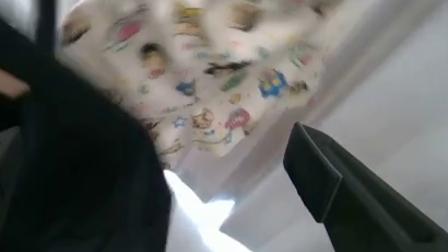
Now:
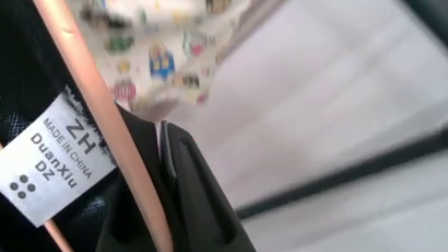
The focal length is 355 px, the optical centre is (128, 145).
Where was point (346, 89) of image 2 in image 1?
out of view
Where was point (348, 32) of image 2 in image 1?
out of view
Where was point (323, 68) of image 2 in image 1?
out of view
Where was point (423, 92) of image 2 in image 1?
out of view
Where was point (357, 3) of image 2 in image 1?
out of view
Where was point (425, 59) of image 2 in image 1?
out of view
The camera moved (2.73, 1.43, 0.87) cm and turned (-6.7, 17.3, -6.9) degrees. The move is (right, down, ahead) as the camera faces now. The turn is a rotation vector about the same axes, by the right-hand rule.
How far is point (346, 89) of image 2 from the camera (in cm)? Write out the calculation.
Match in image 1: out of view, so can't triangulate
Depth ≈ 62.7 cm
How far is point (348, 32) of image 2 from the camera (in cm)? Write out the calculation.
Match in image 1: out of view, so can't triangulate
Depth ≈ 59.0 cm
